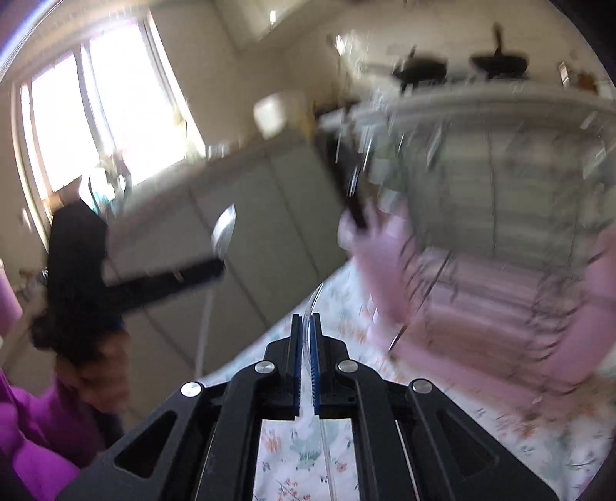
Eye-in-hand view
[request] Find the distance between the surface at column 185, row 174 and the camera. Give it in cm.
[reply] roughly 69.5 centimeters
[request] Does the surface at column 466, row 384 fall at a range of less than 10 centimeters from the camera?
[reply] no
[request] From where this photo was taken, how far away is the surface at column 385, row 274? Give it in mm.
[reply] roughly 202 millimeters
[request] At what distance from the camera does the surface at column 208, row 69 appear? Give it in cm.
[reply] roughly 105.6 centimeters
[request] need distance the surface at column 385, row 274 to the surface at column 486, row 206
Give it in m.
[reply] roughly 0.842 meters
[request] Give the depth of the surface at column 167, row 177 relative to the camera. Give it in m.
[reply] roughly 1.103 meters
